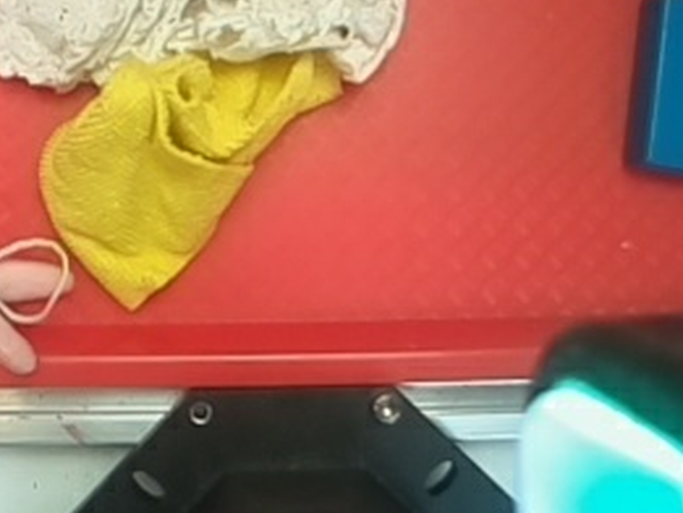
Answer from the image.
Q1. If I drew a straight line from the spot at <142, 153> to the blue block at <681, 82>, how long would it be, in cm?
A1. They're about 19.3 cm apart.

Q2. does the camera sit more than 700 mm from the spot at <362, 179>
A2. no

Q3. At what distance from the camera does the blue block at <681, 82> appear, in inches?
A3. Maybe 12.5 in.

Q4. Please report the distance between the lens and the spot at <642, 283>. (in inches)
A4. 12.8 in from the camera.

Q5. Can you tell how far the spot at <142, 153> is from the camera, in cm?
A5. It's about 26.1 cm away.

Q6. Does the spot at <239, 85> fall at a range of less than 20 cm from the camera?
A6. no

